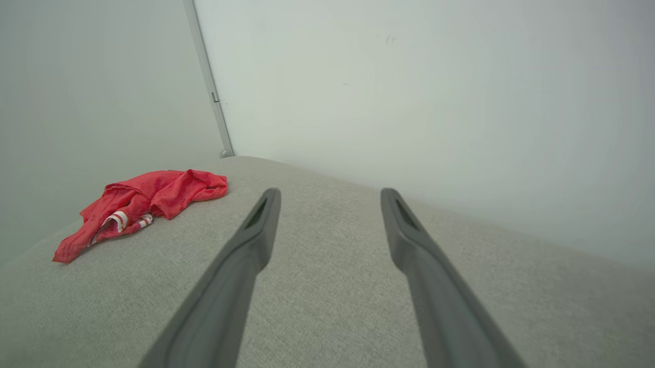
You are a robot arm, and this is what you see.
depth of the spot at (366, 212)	399 mm.
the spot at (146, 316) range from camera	257 mm.
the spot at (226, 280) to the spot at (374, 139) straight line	583 mm.
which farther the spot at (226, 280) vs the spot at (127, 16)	The spot at (127, 16).
